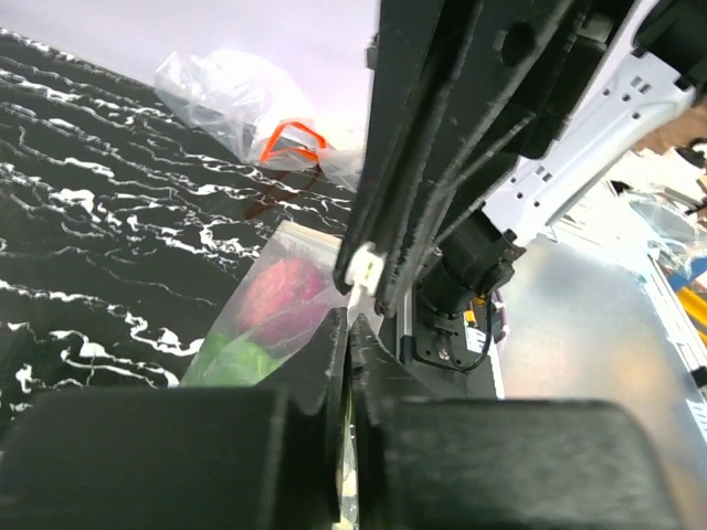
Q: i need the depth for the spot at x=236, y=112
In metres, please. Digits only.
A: 0.552
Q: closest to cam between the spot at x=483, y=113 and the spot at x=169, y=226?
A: spot at x=483, y=113
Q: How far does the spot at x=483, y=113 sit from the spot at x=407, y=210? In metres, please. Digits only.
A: 0.032
